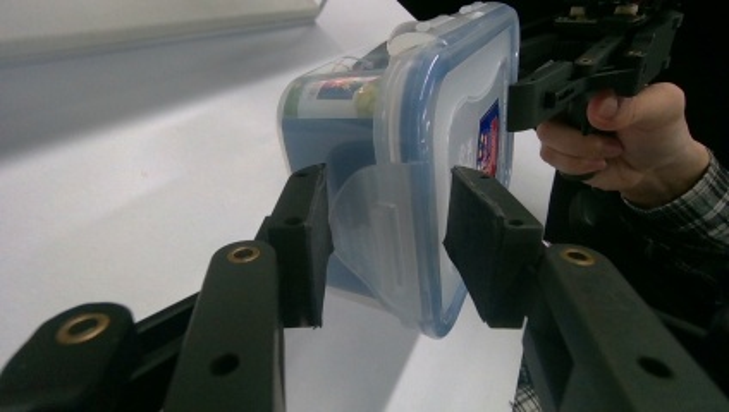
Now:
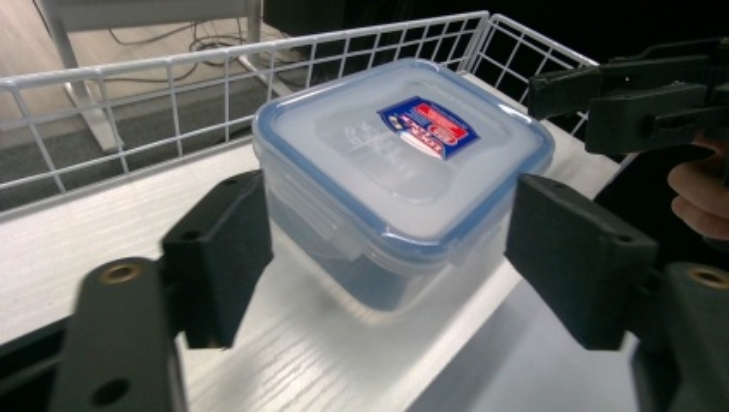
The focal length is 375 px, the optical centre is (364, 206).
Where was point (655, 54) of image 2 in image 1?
moved
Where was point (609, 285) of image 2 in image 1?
on the gripper
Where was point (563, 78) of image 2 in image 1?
moved
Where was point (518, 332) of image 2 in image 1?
[327, 52]
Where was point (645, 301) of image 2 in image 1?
on the gripper
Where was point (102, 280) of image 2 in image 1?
on the gripper
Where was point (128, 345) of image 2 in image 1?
on the gripper
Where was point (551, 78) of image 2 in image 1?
moved
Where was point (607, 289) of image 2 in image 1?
on the gripper
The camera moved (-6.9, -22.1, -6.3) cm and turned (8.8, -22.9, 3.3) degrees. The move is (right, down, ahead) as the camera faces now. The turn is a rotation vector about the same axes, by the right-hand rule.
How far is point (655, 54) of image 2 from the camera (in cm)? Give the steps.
In image 1: it moved, so can't triangulate
Estimated depth ≈ 21.7 cm
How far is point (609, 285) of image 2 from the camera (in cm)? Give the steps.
In image 1: it moves with the camera, so can't triangulate
Estimated depth ≈ 7.8 cm
